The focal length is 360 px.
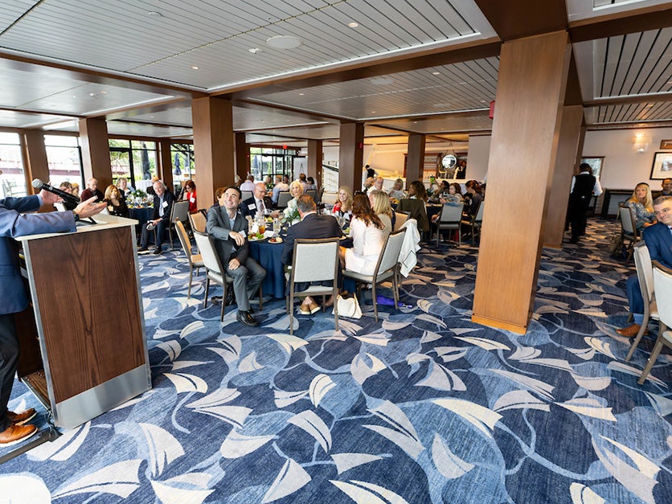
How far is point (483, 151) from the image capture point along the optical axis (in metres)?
14.1

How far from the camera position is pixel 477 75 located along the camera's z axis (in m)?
5.44

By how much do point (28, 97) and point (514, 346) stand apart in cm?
964

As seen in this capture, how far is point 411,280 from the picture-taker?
17.5 ft

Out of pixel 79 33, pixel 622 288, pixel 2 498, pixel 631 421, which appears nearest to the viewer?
pixel 2 498

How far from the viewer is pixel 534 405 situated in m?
2.60

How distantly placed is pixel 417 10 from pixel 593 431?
138 inches

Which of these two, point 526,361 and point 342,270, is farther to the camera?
point 342,270

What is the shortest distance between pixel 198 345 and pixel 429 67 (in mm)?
4567

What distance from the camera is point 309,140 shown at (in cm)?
1683

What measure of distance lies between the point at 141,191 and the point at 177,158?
40.1 ft

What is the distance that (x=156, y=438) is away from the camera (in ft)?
7.10

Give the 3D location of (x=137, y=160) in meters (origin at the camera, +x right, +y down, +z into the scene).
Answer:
(-9.80, -4.51, 17.34)

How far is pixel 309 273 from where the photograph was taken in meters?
3.36

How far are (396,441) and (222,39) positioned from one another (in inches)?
166

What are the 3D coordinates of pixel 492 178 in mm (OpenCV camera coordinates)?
(1547, -728, 3612)

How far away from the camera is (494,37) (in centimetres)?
359

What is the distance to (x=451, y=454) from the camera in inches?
83.6

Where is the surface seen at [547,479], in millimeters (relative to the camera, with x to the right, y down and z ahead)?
(1137, 1229, 1977)

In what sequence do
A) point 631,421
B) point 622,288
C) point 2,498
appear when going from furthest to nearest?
point 622,288
point 631,421
point 2,498

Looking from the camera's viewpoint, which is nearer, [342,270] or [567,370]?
[567,370]

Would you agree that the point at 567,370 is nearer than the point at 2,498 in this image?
No

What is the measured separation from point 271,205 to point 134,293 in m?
5.55
